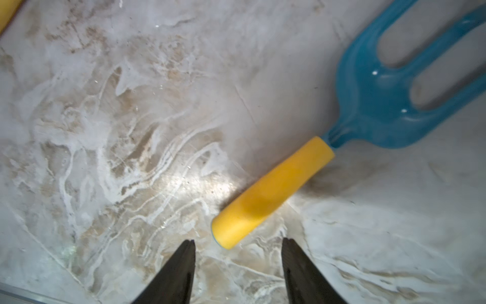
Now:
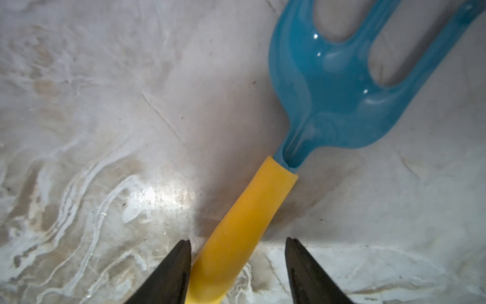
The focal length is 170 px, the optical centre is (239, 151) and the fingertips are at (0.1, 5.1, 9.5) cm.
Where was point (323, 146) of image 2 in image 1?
[361, 139]
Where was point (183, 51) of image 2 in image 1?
[268, 60]
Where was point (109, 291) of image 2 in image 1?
[177, 226]
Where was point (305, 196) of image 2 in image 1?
[341, 180]
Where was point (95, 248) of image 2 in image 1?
[176, 191]
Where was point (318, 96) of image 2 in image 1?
[365, 103]
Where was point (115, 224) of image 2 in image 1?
[194, 176]
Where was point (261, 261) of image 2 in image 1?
[296, 226]
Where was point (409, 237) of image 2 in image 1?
[428, 233]
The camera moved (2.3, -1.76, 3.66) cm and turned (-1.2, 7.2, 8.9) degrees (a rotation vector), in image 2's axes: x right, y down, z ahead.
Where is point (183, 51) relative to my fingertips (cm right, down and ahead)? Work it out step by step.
Match in image 1: (268, 60)
Lens distortion: small
With the camera's turn undone = (268, 60) rotated by (1.2, -7.2, -8.9) degrees = (232, 54)
Disparity in x = 232 - 183 = 49 px
Pixels from centre = 232 - 239 = -7 px
Depth = (focal length * move right - pixels from centre * move ahead) / disparity = (170 * 2.3 - (-7) * 3.66) / 49 = (391 - (-25.62)) / 49 = 416.62 / 49 = 8.5 cm
Right of the camera ≈ -2.8 cm
Down from the camera ≈ -4.6 cm
From the fingertips = (right, down, depth) - fingertips = (-2.8, -4.6, 8.5) - (0.1, 5.1, 9.5) = (-2.9, -9.7, -1.0) cm
Between the fingers? no
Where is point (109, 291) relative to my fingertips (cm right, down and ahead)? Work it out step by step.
Match in image 1: (177, 226)
Lens distortion: small
With the camera's turn undone = (177, 226) rotated by (1.2, -7.2, -8.9) degrees = (165, 236)
Disparity in x = 165 - 109 = 56 px
Pixels from centre = 165 - 239 = -74 px
Depth = (focal length * move right - pixels from centre * move ahead) / disparity = (170 * 2.3 - (-74) * 3.66) / 56 = (391 - (-270.84)) / 56 = 661.84 / 56 = 11.8 cm
Right of the camera ≈ -9.0 cm
Down from the camera ≈ 9.1 cm
From the fingertips = (right, down, depth) - fingertips = (-9.0, 9.1, 11.8) - (0.1, 5.1, 9.5) = (-9.1, 4.0, 2.3) cm
Between the fingers? no
